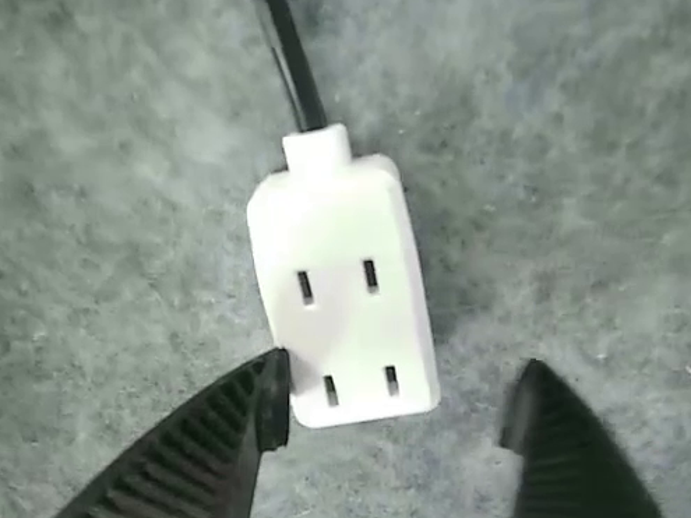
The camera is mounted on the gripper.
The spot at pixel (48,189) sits 5 in from the camera.
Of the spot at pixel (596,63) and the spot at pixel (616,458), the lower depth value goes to the spot at pixel (616,458).
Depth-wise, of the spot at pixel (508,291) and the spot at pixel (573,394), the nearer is the spot at pixel (573,394).
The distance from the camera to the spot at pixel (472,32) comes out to 5 in.
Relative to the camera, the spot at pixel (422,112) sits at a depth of 5 in.
